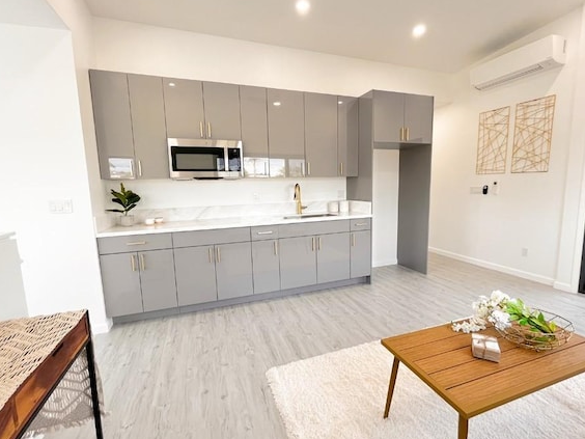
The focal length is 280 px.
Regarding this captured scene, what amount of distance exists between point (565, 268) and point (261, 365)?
3.71 m

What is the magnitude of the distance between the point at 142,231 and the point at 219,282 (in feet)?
2.94

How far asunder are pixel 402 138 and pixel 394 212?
1.26m

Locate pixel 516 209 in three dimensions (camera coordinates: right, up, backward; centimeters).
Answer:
(308, 14, -368)

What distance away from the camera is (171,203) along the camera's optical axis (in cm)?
332

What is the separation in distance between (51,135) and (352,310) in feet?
10.3

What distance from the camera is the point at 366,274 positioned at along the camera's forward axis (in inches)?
142

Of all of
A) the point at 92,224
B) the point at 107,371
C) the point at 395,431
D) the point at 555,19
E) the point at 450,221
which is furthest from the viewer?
the point at 450,221

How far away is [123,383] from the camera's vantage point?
1.95 meters

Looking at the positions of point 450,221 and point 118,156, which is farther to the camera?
point 450,221

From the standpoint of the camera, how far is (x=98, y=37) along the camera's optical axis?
9.73ft

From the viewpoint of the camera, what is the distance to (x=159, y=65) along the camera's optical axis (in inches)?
125

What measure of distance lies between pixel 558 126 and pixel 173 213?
15.4 feet

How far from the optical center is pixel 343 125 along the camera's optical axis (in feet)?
11.9

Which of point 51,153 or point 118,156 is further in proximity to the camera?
point 118,156

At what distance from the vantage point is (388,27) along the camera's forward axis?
316 centimetres

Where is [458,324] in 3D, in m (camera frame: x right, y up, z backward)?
(0.98, -0.62, -1.59)

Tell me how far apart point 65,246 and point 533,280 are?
17.3 feet

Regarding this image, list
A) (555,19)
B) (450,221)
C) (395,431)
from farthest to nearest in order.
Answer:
(450,221), (555,19), (395,431)

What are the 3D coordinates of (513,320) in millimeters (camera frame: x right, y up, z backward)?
(1183, -537, -1424)

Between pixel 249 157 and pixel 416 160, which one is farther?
pixel 416 160

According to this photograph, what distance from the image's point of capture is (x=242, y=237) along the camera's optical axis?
3007 mm

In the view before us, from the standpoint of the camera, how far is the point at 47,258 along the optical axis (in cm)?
249
